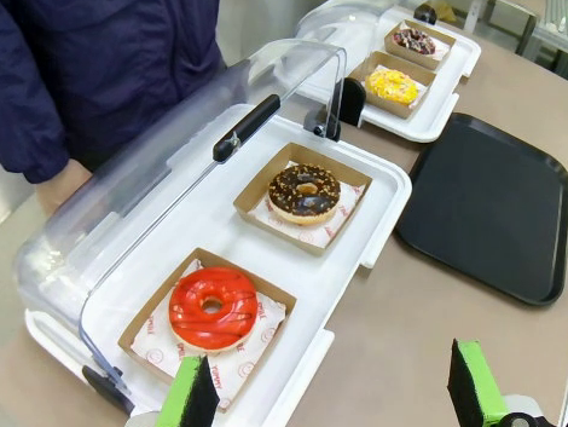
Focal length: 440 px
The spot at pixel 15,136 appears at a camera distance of 43.7 centimetres.
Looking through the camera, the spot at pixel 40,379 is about 41.0 centimetres away.
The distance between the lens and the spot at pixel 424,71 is 79.3 centimetres.
